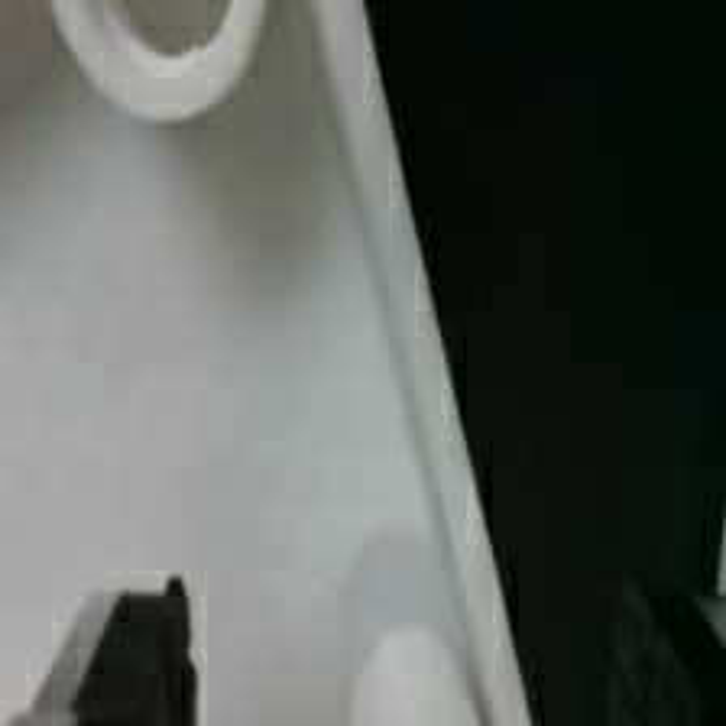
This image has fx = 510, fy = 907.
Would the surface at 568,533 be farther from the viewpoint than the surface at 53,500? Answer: yep
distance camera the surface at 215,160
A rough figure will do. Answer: Depth: 11 cm.
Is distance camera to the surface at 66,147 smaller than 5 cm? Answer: nope
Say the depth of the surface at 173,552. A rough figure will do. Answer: Roughly 12 cm.
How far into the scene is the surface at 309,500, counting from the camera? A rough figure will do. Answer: Its depth is about 12 cm.
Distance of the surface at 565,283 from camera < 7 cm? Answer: nope
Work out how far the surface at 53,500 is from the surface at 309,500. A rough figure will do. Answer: About 6 cm.
